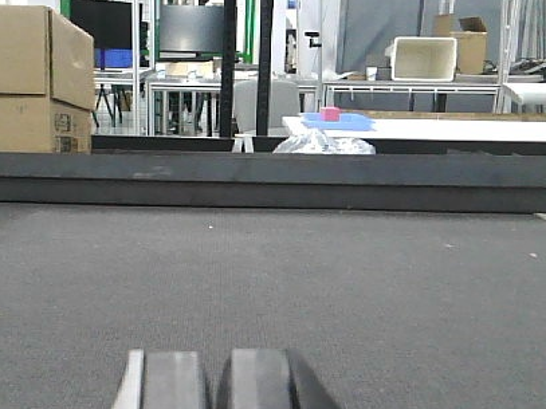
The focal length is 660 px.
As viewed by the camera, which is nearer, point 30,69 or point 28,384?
point 28,384

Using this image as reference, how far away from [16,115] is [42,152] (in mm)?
70

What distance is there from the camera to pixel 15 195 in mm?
953

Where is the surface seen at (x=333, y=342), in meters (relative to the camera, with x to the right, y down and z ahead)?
(0.048, 0.112, 0.543)

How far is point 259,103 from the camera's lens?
1926mm

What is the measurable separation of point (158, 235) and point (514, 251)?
423 millimetres

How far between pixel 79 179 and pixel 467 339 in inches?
23.76

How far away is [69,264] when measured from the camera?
69.9cm

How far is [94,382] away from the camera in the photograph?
45.8 cm

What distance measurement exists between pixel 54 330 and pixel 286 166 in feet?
1.601

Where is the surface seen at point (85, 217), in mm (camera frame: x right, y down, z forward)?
(-255, 18, 886)

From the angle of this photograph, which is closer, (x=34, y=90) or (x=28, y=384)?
(x=28, y=384)

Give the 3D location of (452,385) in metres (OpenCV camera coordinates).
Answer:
(0.127, 0.129, 0.487)

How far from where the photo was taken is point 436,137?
2.044 m

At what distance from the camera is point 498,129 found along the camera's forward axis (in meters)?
2.280

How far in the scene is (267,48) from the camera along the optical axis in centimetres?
189.2

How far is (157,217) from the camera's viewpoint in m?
0.899

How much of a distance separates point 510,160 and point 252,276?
47.8 centimetres

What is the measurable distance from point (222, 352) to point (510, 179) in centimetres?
59.9

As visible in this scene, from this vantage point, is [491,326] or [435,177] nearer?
[491,326]

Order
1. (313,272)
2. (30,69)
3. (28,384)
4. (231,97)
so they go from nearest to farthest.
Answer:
(28,384), (313,272), (30,69), (231,97)

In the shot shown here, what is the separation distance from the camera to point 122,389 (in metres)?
0.103

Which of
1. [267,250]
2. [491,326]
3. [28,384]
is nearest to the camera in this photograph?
[28,384]
